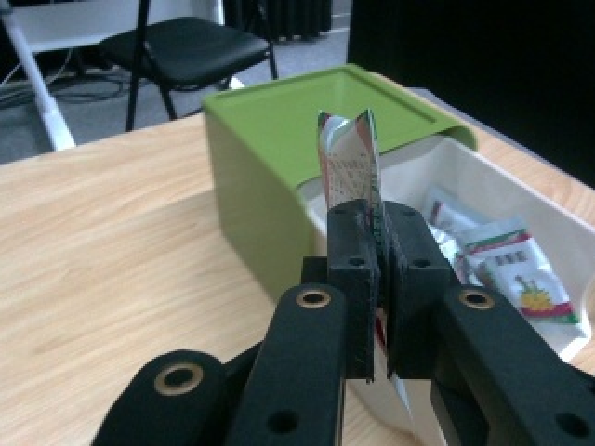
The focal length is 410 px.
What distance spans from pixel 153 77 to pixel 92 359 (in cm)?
91.0

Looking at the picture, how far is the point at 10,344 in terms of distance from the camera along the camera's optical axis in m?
0.288

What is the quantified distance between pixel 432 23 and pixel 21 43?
4.612 feet

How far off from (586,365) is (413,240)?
28.1cm

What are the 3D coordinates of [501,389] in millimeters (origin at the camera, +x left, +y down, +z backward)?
(-27, 22, -51)

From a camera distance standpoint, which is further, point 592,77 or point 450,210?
point 592,77

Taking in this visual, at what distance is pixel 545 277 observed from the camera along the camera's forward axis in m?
0.232

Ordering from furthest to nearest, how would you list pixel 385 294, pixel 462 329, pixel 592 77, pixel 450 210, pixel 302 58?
pixel 302 58 > pixel 592 77 > pixel 450 210 > pixel 385 294 > pixel 462 329

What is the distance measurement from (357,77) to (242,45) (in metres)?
0.943

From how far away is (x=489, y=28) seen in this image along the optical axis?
847 millimetres

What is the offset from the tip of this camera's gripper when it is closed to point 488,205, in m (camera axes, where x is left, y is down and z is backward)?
(-0.112, -0.020, -0.155)

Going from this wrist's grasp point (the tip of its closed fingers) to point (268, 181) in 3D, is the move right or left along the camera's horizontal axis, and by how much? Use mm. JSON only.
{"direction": "left", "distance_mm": 36}

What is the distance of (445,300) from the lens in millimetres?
72

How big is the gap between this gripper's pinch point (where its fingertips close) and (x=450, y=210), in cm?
20.5

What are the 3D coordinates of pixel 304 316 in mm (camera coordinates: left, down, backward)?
(-1, 16, -69)

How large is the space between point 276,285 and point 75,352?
141 mm

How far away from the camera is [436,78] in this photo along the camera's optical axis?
40.46 inches

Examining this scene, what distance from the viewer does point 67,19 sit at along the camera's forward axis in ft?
5.160

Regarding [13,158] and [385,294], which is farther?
[13,158]

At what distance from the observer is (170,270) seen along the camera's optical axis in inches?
13.23

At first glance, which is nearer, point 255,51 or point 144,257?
point 144,257

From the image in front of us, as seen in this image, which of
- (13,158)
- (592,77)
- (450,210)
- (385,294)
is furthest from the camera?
(13,158)

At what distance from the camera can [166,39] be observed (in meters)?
1.177

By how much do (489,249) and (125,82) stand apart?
1971 mm

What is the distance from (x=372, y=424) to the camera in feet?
0.810

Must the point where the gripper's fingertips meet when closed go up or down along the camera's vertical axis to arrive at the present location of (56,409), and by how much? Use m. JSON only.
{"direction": "down", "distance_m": 0.106}

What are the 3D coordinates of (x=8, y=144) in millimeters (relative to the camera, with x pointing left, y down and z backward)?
(1042, -286, -1549)
